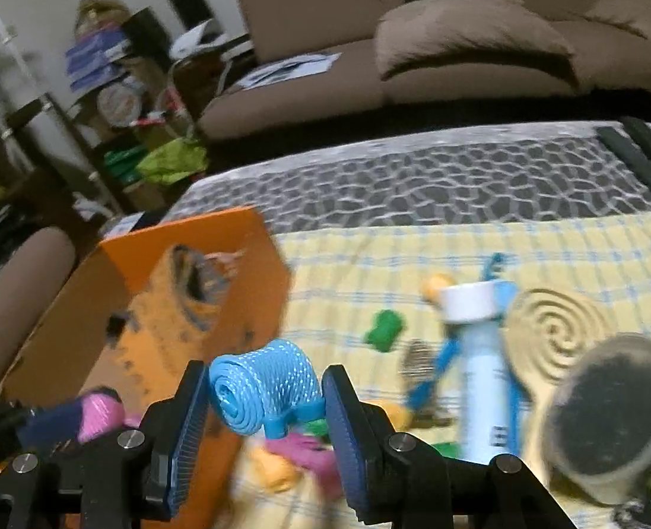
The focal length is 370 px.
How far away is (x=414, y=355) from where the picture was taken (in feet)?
0.873

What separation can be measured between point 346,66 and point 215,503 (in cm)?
106.2

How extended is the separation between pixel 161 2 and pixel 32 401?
190.2 cm

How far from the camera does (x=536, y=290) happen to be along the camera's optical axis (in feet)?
0.787

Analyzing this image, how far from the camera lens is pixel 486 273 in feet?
0.997

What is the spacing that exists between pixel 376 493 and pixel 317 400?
5.0cm

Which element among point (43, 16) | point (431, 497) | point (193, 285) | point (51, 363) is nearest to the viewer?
point (431, 497)

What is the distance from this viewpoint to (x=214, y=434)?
0.713 feet

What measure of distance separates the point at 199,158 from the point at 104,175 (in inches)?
15.01

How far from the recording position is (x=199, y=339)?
22.9 cm

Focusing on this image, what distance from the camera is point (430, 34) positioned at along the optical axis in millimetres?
744

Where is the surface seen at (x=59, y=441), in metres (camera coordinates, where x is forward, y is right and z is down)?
(0.117, -0.116, 0.080)

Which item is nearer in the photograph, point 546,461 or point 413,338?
point 546,461

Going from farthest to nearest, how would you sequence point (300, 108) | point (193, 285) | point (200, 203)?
point (300, 108), point (200, 203), point (193, 285)

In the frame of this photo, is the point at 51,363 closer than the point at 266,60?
Yes

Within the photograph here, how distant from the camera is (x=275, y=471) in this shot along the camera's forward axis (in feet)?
0.694

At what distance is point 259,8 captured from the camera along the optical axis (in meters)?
1.281

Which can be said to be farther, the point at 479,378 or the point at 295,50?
the point at 295,50

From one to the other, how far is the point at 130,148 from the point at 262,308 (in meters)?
1.602

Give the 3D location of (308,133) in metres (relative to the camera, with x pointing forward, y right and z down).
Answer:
(1.027, -0.040, -0.382)

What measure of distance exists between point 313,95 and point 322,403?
3.188 ft

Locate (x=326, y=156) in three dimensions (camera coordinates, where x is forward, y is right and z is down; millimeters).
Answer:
(557, 5, -168)

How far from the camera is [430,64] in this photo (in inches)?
31.51
